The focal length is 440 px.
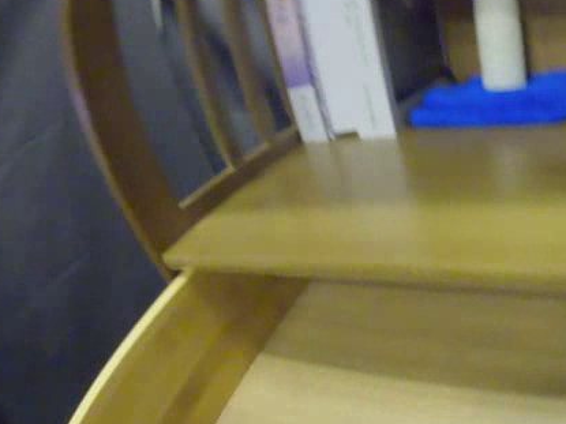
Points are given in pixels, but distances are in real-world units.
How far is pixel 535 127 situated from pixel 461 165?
0.308ft

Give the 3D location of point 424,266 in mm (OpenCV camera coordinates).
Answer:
(61, 27, 180)

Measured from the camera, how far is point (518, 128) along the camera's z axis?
0.990 feet

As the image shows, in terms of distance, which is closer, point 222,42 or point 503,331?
point 503,331

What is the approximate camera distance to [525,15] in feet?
1.236

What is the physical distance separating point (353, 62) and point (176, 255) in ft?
0.718

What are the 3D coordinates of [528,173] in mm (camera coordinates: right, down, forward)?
(139, -29, 227)

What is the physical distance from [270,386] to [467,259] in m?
0.231

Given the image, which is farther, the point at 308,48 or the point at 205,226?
the point at 308,48

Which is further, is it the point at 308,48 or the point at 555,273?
the point at 308,48

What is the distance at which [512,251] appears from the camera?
0.540 ft

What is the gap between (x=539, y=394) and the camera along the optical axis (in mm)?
217

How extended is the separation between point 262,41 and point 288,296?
0.274 m

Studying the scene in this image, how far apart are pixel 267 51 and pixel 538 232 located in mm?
326

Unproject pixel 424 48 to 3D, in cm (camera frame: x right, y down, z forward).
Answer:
(11.9, -19.3, 40.6)

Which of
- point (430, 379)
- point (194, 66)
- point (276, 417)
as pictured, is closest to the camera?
point (430, 379)

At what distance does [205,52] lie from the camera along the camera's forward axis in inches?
13.36

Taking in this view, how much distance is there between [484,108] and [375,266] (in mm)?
215

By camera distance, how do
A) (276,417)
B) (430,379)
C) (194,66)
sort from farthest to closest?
(194,66)
(276,417)
(430,379)

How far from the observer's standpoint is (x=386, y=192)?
0.263m

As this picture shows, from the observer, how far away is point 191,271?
0.316 m

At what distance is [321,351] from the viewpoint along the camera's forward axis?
1.136ft

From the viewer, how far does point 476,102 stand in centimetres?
33.1
